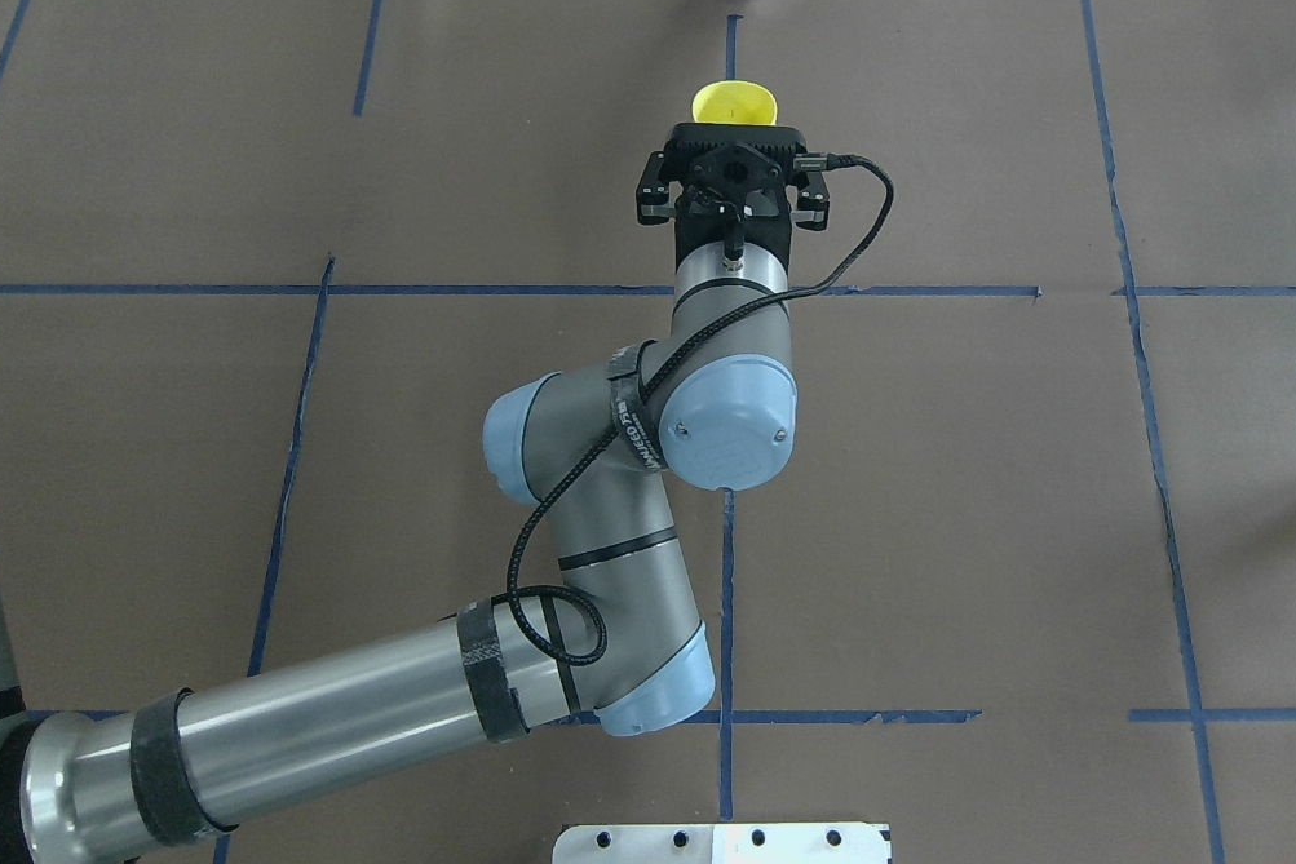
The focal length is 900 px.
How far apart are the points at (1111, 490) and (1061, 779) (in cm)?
25.6
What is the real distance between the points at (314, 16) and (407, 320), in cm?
41.1
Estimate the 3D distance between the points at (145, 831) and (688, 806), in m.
0.390
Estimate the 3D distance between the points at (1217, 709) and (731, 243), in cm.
58.0
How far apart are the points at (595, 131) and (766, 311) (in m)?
0.520
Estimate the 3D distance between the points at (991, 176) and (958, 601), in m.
0.444
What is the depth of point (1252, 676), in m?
0.772
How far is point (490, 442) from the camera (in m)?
0.552
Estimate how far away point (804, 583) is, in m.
0.797
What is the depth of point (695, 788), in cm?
73.5
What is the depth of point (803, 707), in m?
0.760
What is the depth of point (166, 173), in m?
0.938
